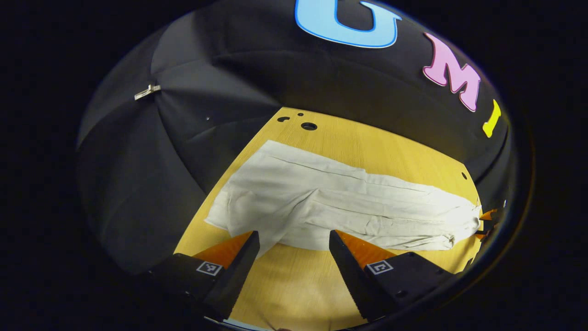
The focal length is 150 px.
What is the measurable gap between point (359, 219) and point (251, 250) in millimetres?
209

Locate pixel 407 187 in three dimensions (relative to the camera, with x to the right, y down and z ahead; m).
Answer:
(0.298, 0.057, 0.299)

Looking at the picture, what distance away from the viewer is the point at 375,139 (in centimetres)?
46.4

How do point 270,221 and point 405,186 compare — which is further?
point 405,186

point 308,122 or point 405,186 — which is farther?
point 308,122

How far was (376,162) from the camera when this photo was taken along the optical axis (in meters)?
0.372

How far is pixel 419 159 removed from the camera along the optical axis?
1.362 ft

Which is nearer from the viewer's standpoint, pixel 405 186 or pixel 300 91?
pixel 405 186

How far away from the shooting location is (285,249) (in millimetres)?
194

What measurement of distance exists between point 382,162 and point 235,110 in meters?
0.574

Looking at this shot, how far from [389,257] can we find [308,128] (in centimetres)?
45.5

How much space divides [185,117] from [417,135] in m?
0.984

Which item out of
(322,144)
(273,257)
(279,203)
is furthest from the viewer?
(322,144)

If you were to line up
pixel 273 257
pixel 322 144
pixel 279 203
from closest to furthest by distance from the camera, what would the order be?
pixel 273 257, pixel 279 203, pixel 322 144

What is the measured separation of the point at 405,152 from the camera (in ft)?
1.410

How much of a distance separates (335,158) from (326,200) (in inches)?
5.63

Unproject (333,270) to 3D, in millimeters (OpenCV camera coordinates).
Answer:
(61, 178, 168)

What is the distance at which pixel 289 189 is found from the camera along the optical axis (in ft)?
0.922

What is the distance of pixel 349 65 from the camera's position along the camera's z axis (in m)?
0.325

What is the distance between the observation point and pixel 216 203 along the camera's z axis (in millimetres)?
235

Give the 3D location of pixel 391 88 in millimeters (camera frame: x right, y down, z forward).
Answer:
(330, -303, 344)

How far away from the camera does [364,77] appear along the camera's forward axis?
0.348 metres

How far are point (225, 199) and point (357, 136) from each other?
44.9 cm
